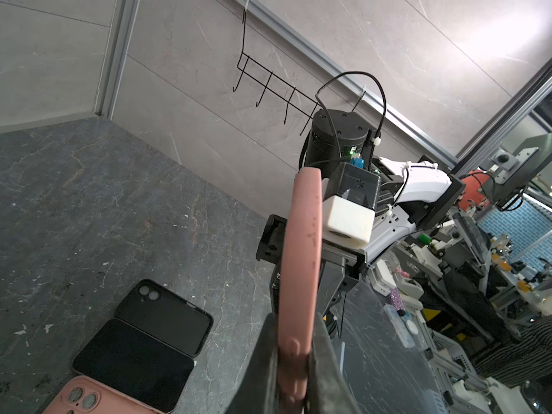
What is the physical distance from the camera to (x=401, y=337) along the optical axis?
2.318 feet

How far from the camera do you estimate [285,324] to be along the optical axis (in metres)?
0.071

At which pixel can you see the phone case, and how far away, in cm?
[301, 272], 6.9 cm

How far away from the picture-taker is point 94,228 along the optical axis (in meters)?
0.469

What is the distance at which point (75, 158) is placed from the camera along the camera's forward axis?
22.29 inches

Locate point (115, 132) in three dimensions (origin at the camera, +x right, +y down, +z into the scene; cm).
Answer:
(-46.5, -20.6, 70.7)

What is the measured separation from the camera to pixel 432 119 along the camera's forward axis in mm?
618

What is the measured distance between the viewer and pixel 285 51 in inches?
24.31

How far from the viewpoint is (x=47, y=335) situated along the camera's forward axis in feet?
1.098

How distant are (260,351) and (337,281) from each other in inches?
6.56

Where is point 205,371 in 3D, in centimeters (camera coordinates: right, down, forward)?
(-11.1, 24.7, 39.4)

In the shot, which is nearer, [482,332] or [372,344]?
[372,344]

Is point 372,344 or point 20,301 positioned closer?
point 20,301

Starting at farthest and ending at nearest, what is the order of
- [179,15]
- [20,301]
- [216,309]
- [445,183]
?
1. [179,15]
2. [216,309]
3. [445,183]
4. [20,301]

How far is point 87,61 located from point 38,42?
0.405 feet

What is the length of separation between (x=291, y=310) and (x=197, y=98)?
30.46 inches

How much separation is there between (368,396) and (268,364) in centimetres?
59.1

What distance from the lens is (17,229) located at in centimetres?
40.4
